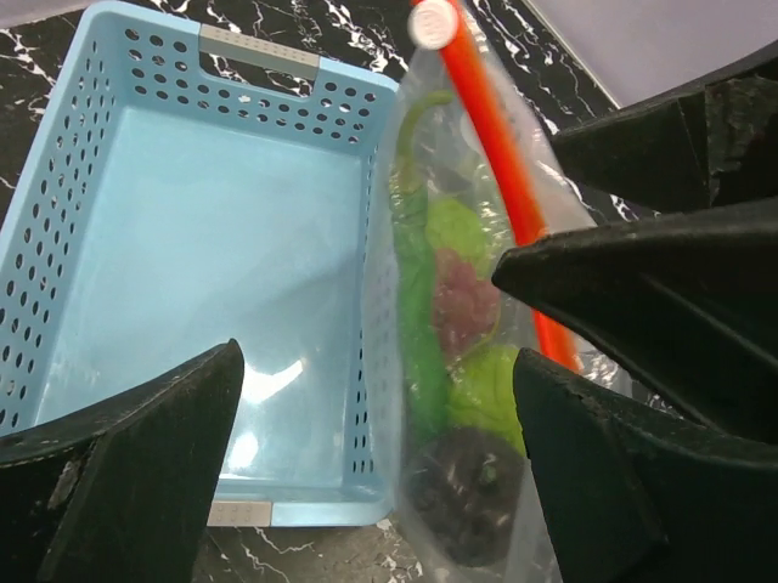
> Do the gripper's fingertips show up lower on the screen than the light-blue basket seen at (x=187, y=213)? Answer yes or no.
Yes
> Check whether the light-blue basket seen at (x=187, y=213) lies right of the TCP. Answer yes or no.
No
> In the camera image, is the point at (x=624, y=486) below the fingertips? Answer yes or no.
Yes
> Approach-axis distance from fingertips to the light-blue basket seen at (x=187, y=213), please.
187 mm
